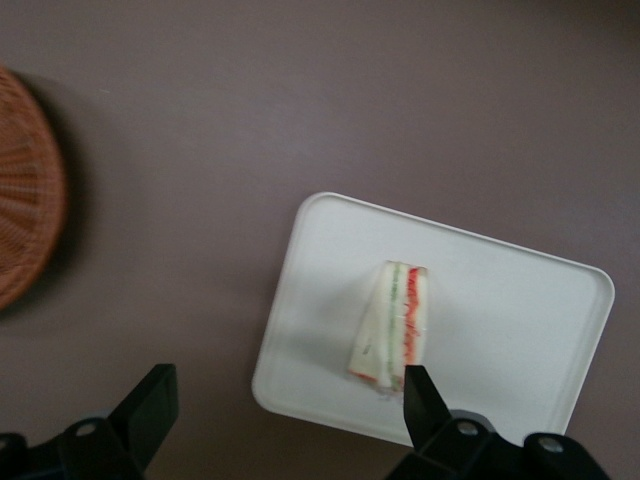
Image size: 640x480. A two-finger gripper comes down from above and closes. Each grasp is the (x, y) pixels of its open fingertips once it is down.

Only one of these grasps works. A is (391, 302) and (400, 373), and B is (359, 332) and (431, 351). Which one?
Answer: B

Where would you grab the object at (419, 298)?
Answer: [[368, 325], [426, 339]]

